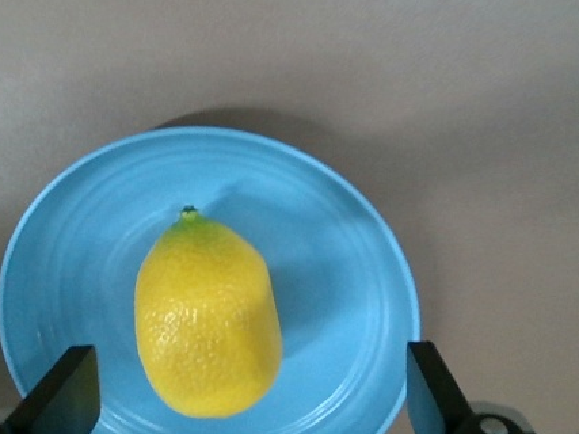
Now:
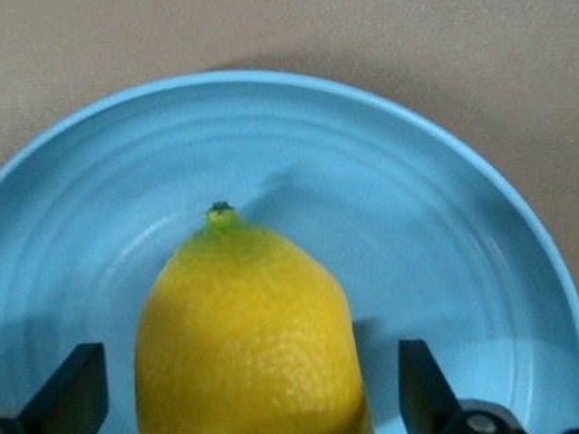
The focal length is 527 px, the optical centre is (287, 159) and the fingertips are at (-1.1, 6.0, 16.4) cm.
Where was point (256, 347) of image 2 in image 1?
[204, 293]
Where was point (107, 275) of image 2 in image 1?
[115, 249]
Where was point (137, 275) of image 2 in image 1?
[135, 249]
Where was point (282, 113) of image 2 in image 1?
[230, 149]
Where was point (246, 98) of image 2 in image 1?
[205, 140]
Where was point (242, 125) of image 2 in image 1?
[204, 155]
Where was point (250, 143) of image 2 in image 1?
[210, 166]
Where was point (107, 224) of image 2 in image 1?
[115, 216]
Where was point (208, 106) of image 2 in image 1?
[182, 143]
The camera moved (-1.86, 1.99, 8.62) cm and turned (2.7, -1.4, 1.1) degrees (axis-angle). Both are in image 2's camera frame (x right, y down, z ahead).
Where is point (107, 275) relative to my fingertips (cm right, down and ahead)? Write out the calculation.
Same point in image 1: (115, 249)
Lens distortion: small
Corrected for the turn = (115, 249) rotated by (-2.7, 1.4, -1.1) degrees = (130, 277)
Disparity in x = 130 - 107 = 23 px
Pixels from centre = 130 - 287 = -157 px
Depth = (focal length × move right - pixels from centre × move ahead) / disparity = (527 × (-1.86) - (-157) × 8.62) / 23 = (-980.22 - (-1353.34)) / 23 = 373.12 / 23 = 16.2 cm
Right of the camera = (x - centre x) × depth / focal length = (107 - 287) × 16.2 / 527 = -5.5 cm
Down from the camera = (y - centre y) × depth / focal length = (275 - 159) × 16.2 / 527 = 3.6 cm
Offset = (right, down, depth) - fingertips = (-5.5, 3.6, 16.2) - (-1.1, 6.0, 16.4) = (-4.4, -2.4, -0.2) cm
Between the fingers? no
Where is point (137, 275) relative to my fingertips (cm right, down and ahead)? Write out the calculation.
Same point in image 1: (135, 249)
Lens distortion: small, but the point shifts too little to triangulate reliably
Depth ≈ 17.1 cm
Right of the camera = (x - centre x) × depth / focal length = (137 - 287) × 17.1 / 527 = -4.9 cm
Down from the camera = (y - centre y) × depth / focal length = (275 - 159) × 17.1 / 527 = 3.8 cm
Offset = (right, down, depth) - fingertips = (-4.9, 3.8, 17.1) - (-1.1, 6.0, 16.4) = (-3.8, -2.2, 0.7) cm
Between the fingers? no
